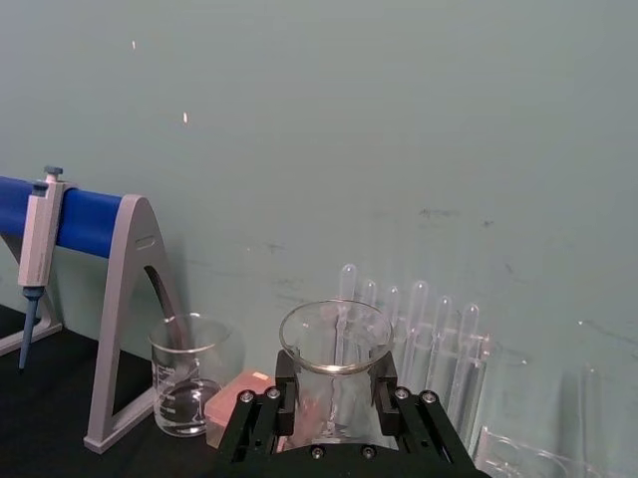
What's the depth to the surface at (513, 262)? (Unit: mm) Roughly is fine. Leave out the unit. Answer: 363
Give me the range from the camera to the surface at (184, 369). (Unit: mm) Roughly is fine. Leave out the unit. Answer: 431
What's the z-distance of the surface at (492, 385) from the camera? (Unit: mm) Roughly is fine. Leave out the unit. Answer: 398
How much distance lies between the surface at (536, 396) and the surface at (513, 262), point to point? (Unit: mm) Roughly is fine. Leave out the unit. Answer: 139
Range to the surface at (509, 189)? (Unit: mm) Roughly is fine. Leave out the unit. Answer: 351
please estimate depth for the surface at (536, 396)
(Unit: mm) Roughly is fine. Leave out the unit. Answer: 382
What is the depth value of the surface at (444, 246)? (Unit: mm) Roughly is fine. Leave out the unit. Answer: 386
